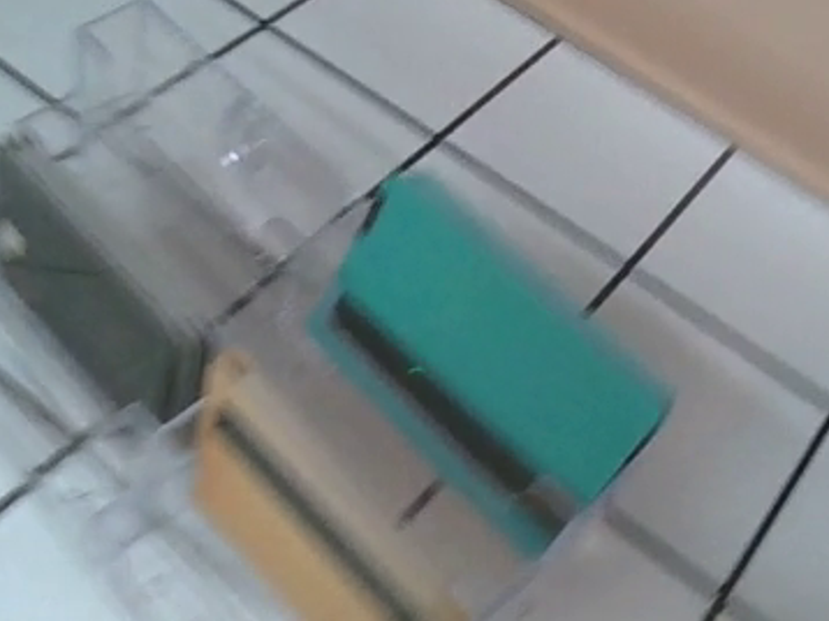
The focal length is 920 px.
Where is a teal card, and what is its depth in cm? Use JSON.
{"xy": [482, 364], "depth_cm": 22.1}
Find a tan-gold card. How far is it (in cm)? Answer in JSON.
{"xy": [309, 538], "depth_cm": 23.2}
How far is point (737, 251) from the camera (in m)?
0.390
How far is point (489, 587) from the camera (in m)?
0.298
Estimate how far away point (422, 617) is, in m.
0.216
